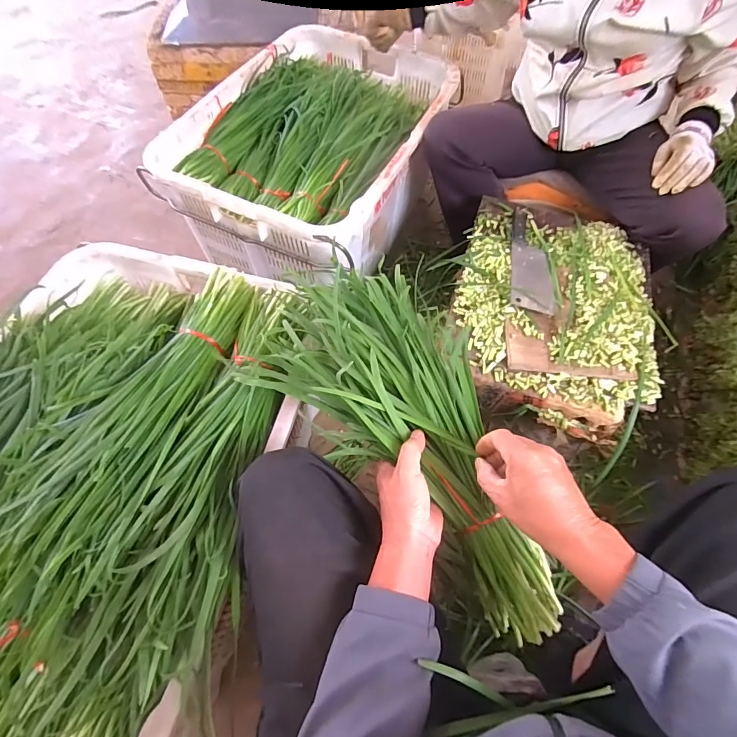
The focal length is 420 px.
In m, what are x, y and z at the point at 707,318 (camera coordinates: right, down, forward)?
(0.870, -0.128, 1.073)

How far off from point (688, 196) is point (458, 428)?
718mm

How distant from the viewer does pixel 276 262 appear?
0.93 metres

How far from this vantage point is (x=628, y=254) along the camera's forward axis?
881 millimetres

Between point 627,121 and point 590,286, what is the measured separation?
0.40 meters

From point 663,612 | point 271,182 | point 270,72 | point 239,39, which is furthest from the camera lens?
point 239,39

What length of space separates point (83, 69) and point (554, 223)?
2041 mm

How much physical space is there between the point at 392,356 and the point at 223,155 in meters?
0.70

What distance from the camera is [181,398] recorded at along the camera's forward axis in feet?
1.81

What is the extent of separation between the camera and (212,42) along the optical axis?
125.0cm

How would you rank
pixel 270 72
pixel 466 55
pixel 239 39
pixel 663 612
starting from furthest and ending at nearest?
pixel 466 55
pixel 239 39
pixel 270 72
pixel 663 612

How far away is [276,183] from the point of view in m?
0.92

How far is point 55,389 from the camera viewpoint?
0.56m

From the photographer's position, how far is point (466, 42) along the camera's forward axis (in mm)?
1384

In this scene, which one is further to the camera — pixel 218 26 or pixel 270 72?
pixel 218 26

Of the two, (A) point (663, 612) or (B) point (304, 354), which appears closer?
(A) point (663, 612)

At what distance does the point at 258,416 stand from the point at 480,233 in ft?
2.03

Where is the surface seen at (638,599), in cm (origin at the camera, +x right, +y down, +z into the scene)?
(22.1, 18.9, 34.2)

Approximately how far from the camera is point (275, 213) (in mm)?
787

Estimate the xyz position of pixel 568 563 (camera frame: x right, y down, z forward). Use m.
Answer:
(0.183, 0.179, 0.383)

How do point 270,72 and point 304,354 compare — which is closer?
point 304,354

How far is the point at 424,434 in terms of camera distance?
1.648ft

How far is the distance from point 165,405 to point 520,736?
50.5 cm
